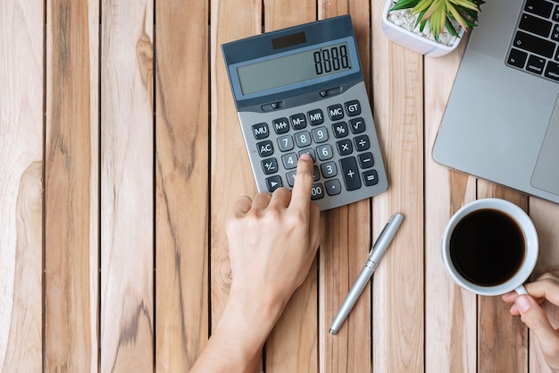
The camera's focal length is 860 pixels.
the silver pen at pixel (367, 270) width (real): 10 mm
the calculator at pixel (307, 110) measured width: 125 mm
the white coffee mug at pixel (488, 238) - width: 92 mm
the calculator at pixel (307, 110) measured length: 178 mm
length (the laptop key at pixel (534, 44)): 40 mm
